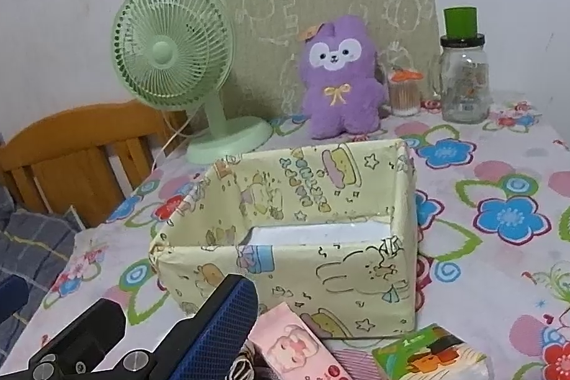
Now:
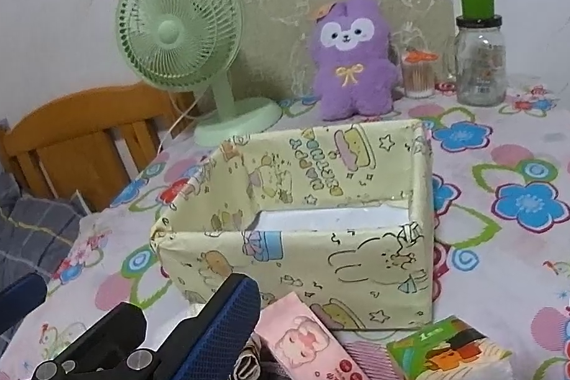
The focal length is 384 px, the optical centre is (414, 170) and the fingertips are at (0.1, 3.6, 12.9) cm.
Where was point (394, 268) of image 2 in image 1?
[377, 279]
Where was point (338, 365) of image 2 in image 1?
[326, 370]
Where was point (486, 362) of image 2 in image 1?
[463, 365]
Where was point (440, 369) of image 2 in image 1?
[420, 371]
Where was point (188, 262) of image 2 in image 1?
[185, 274]
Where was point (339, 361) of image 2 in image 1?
[328, 367]
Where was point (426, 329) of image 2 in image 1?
[409, 336]
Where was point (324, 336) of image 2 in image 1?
[313, 343]
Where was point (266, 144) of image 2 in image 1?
[257, 163]
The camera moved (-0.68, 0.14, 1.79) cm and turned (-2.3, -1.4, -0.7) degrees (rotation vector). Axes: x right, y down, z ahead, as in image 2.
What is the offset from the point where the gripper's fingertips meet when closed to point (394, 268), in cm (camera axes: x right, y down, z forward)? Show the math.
Same point in image 1: (377, 279)
Lens distortion: small
With the camera's turn undone = (377, 279) rotated by (2.3, 1.4, 0.7) degrees = (386, 262)
Parallax in x = 386 - 394 = -8 px, too small to triangulate
Depth ≈ 22.4 cm
Right of the camera ≈ -1.2 cm
Down from the camera ≈ 5.9 cm
Offset = (right, down, depth) - fingertips = (-1.2, 5.9, 22.4) - (0.1, 3.6, 12.9) = (-1.3, 2.3, 9.5) cm
Between the fingers? no
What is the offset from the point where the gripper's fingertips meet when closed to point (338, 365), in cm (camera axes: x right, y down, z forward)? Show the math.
Same point in image 1: (326, 370)
Lens distortion: too large to triangulate
Depth ≈ 21.3 cm
Right of the camera ≈ -4.8 cm
Down from the camera ≈ 12.1 cm
Offset = (right, down, depth) - fingertips = (-4.8, 12.1, 21.3) - (0.1, 3.6, 12.9) = (-4.9, 8.5, 8.4) cm
Between the fingers? no
